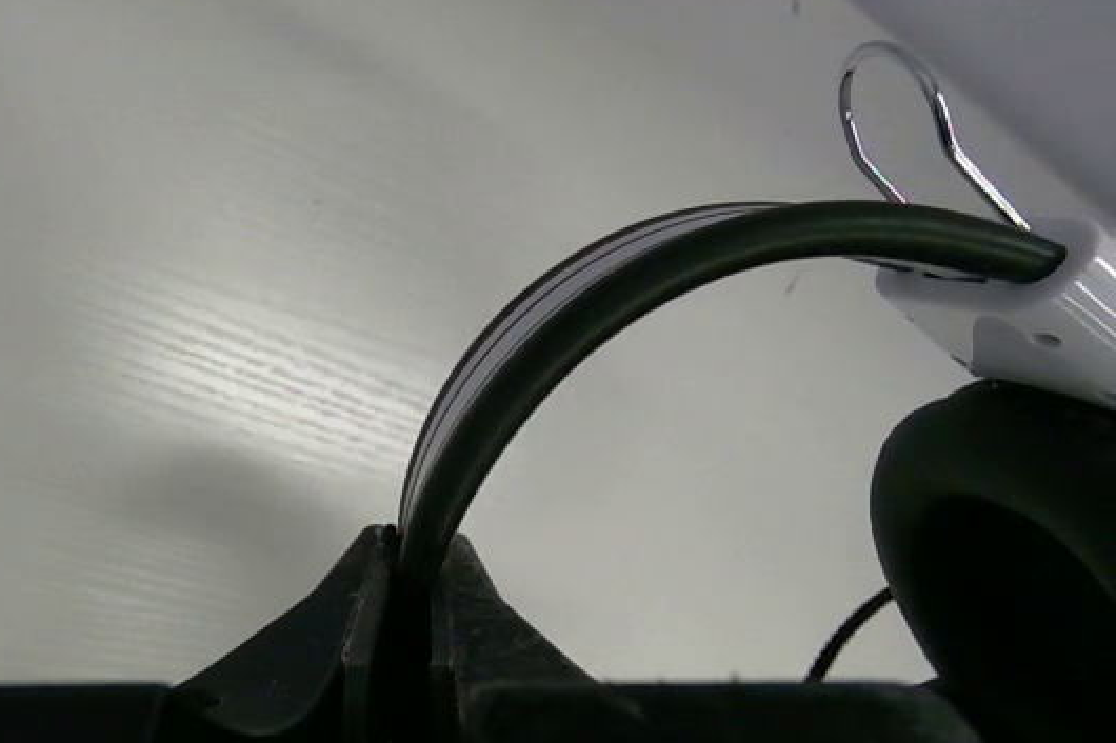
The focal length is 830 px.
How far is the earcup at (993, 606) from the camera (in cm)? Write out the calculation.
Physical size ≈ 6.5 cm
Opposite edges: (993, 386), (993, 733)
Size in pixels = 733 - 386 = 347 px
Distance = focal length * physical size / size in pixels = 830 * 6.5 / 347 = 15.5 cm
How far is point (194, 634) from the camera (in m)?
0.279
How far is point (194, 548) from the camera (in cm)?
28.0
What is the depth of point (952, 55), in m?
0.527
